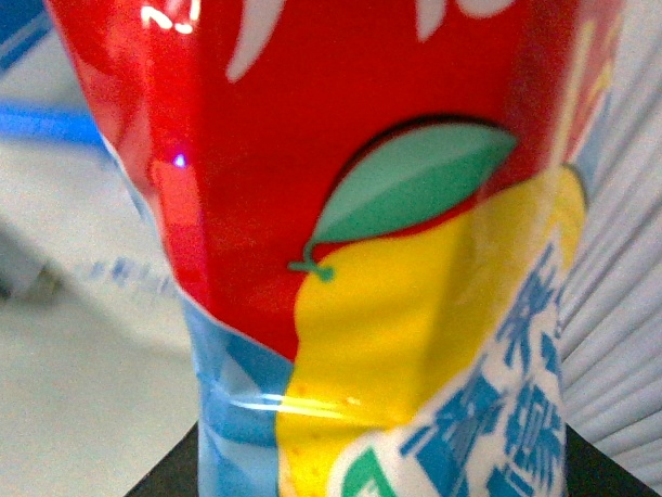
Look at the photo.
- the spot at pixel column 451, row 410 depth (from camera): 6.3 centimeters.
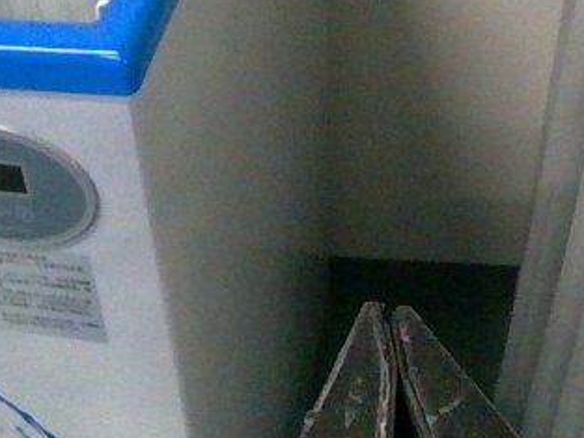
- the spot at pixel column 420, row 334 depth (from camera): 9.1 centimeters.
